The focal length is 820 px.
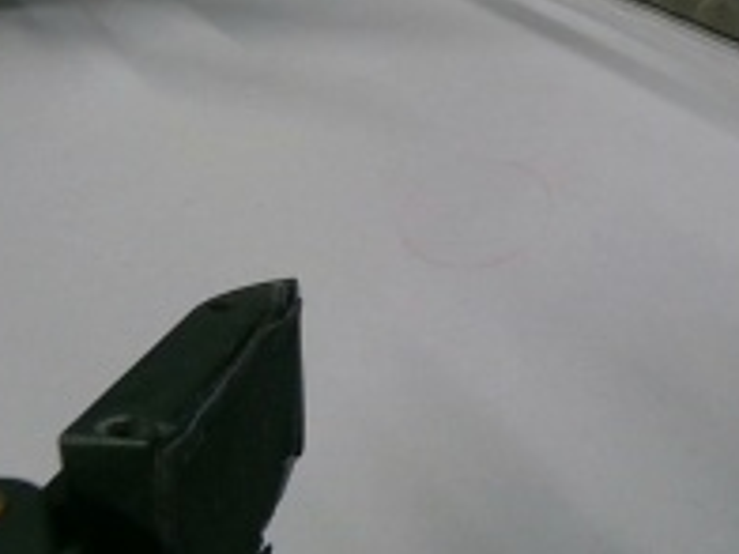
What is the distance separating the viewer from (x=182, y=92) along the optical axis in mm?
280

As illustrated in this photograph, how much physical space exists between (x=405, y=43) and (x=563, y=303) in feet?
0.412

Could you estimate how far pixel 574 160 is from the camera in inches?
8.36

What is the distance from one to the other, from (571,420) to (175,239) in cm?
12.1

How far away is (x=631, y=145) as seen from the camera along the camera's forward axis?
0.211m

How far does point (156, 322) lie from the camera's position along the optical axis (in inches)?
8.28

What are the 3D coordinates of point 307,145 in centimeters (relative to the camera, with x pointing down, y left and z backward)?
(-3.9, 1.7, -24.5)

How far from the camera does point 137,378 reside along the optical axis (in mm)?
77

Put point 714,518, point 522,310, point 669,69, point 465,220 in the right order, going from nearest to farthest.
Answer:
point 714,518 → point 522,310 → point 465,220 → point 669,69

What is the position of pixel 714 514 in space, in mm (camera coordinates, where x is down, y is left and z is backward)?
(43, -62, -140)

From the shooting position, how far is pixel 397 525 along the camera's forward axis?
15.6 centimetres

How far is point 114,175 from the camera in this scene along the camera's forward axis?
25.7cm

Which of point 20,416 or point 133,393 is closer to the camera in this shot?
point 133,393

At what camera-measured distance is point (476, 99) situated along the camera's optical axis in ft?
0.788

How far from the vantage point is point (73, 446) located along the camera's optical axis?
6.8 cm

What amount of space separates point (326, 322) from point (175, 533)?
0.128m

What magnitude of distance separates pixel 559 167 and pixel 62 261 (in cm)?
13.6

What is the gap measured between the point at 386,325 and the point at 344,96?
95mm

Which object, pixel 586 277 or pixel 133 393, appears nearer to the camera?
pixel 133 393

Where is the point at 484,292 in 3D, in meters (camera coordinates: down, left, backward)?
(0.003, -0.027, -0.190)

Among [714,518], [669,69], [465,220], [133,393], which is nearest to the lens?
[133,393]

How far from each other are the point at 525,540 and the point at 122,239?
142 millimetres

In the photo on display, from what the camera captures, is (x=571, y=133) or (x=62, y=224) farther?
(x=62, y=224)
